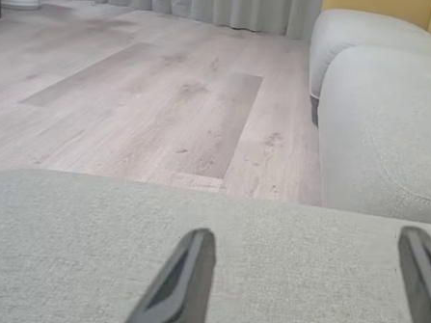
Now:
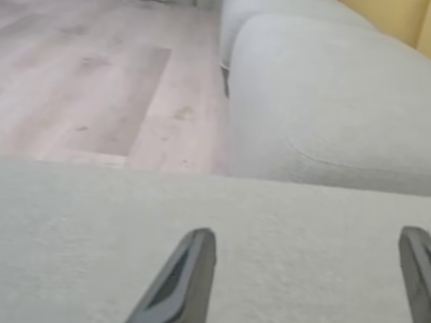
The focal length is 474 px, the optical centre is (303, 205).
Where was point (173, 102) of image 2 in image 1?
[263, 128]
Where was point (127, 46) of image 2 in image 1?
[222, 74]
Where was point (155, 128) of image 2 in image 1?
[247, 153]
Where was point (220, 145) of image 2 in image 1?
[307, 171]
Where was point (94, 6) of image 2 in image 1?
[192, 35]
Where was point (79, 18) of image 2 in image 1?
[179, 47]
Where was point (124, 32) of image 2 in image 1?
[220, 60]
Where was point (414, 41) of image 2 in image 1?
out of view
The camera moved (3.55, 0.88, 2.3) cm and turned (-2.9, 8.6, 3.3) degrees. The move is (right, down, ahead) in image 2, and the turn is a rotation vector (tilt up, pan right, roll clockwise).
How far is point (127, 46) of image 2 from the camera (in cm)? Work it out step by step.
Same point in image 1: (222, 74)
Lens distortion: small
Without the rotation = (222, 74) rotated by (2.9, -8.6, -3.3) degrees = (136, 49)
Parallax in x = 136 − 127 = 9 px, too small to triangulate
Depth by eye ≈ 208.3 cm
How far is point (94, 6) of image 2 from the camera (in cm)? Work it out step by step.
Same point in image 1: (192, 35)
Lens distortion: small
Without the rotation = (192, 35) rotated by (2.9, -8.6, -3.3) degrees = (99, 7)
Parallax in x = 99 − 94 = 5 px, too small to triangulate
Depth by eye ≈ 269.1 cm
